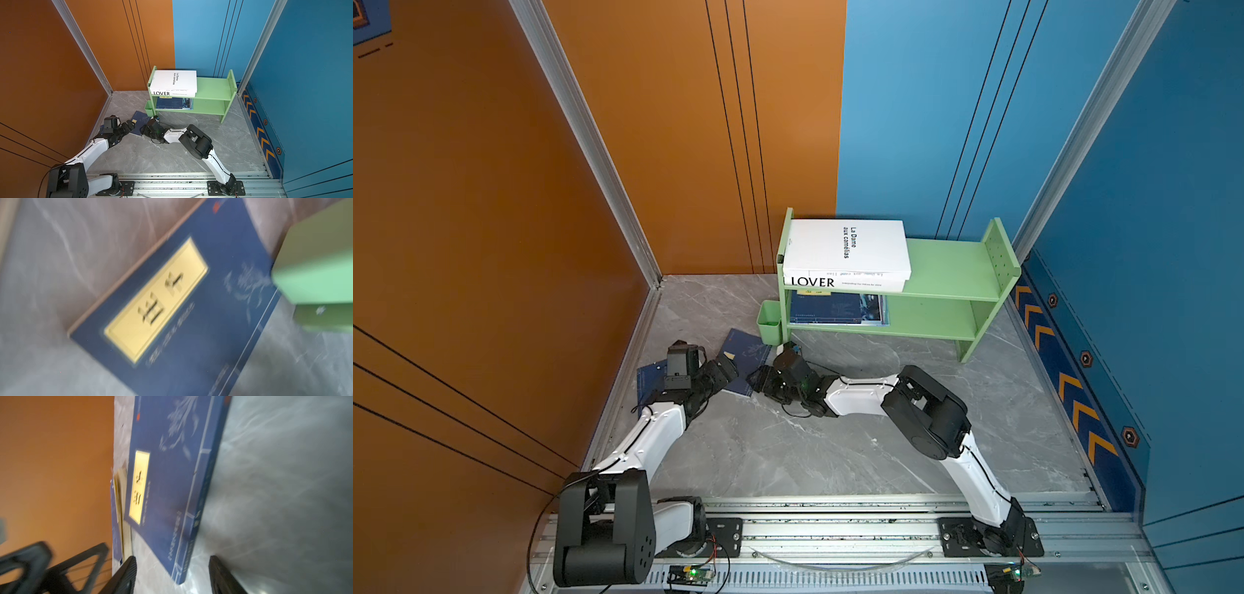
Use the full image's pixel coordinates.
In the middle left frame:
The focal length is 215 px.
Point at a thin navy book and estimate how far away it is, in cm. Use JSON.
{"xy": [184, 308], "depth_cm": 17.0}
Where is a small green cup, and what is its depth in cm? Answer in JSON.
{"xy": [348, 251], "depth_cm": 17.1}
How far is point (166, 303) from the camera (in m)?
0.16
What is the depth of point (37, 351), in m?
0.13
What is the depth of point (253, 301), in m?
0.21
